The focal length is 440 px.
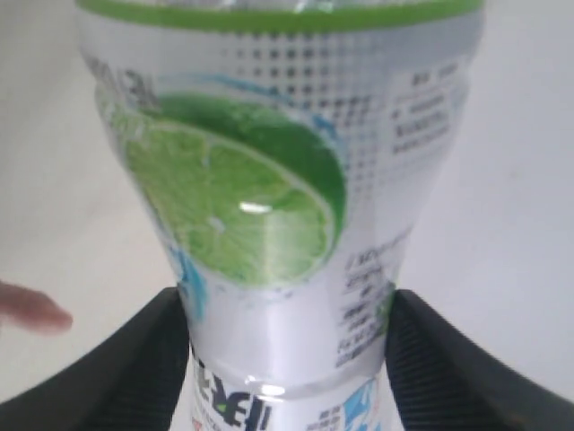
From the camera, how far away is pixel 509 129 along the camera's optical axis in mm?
328

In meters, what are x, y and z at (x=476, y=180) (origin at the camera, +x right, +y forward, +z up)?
(0.142, 0.331, 0.013)

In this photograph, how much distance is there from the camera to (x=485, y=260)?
31.7 centimetres

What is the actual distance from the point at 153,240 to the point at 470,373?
0.291m

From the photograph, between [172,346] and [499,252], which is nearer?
[172,346]

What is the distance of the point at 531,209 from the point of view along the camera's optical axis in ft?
1.018

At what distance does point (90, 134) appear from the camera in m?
0.234

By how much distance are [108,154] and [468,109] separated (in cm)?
26.4

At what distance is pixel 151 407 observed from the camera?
0.297 ft

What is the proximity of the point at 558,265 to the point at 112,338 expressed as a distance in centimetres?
29.9

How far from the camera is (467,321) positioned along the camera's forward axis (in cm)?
31.6

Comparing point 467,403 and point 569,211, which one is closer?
point 467,403

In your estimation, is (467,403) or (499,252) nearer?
(467,403)

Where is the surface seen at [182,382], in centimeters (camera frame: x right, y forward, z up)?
(-2.6, 11.3, -4.7)

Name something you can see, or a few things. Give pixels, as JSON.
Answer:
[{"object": "lime-picture label", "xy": [261, 206]}]

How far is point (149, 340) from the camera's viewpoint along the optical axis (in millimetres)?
88

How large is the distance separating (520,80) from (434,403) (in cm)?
31.3

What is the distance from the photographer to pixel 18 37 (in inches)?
7.04
